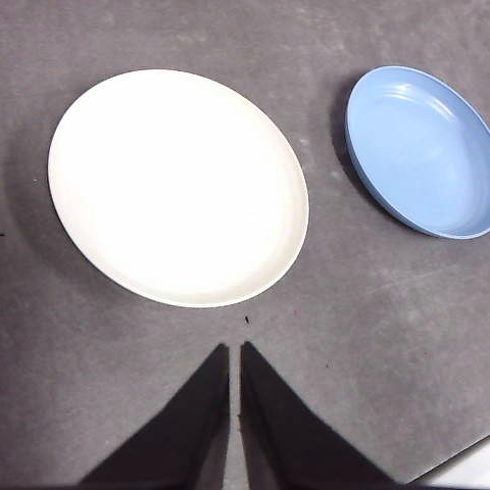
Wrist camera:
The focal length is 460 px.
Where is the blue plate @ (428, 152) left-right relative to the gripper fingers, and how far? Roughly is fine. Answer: Right 206 mm
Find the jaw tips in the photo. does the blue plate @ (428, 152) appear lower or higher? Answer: Higher
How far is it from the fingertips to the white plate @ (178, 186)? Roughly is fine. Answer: 264 mm
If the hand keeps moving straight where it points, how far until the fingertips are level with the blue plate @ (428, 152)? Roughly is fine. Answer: 397 mm
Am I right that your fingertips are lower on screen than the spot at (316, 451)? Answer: No
